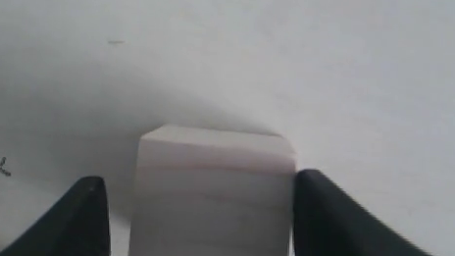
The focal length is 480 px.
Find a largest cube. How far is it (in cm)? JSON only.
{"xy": [210, 226], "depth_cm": 12.1}
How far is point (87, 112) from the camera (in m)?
0.167
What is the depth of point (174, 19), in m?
0.164
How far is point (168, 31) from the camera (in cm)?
16.5
